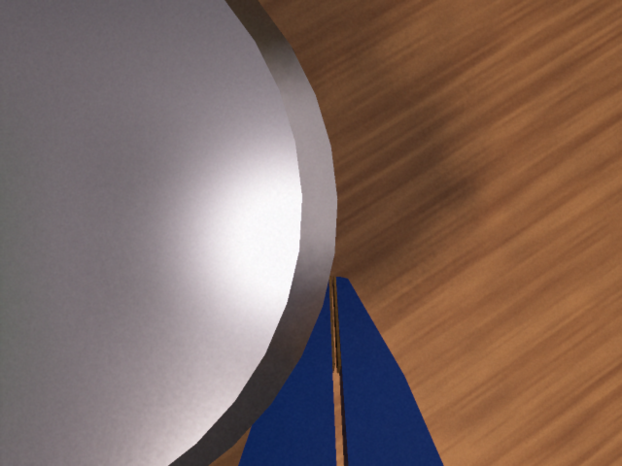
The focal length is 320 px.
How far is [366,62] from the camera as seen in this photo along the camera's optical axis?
155 mm

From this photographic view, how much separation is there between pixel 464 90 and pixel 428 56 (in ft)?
0.080

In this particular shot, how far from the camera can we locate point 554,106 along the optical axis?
162 millimetres

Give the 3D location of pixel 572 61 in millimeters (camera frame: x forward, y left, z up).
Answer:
(163, -134, 88)

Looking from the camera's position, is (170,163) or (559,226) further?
(559,226)

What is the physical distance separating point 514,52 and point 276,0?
4.77 inches

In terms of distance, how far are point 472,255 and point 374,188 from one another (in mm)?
60

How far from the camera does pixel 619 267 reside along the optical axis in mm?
165

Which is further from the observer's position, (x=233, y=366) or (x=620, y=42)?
(x=620, y=42)

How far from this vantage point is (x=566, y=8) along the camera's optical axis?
163mm

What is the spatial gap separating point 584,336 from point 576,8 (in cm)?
16.8

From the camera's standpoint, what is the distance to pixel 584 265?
6.43 inches

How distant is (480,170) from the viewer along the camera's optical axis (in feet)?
0.522

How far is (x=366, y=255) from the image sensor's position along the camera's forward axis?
6.08 inches

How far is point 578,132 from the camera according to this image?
16.3 centimetres

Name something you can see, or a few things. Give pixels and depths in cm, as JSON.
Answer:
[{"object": "can", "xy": [154, 227], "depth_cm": 2.9}]

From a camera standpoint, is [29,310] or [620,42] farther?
[620,42]

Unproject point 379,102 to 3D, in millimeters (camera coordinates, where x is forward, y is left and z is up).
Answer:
(155, -33, 64)
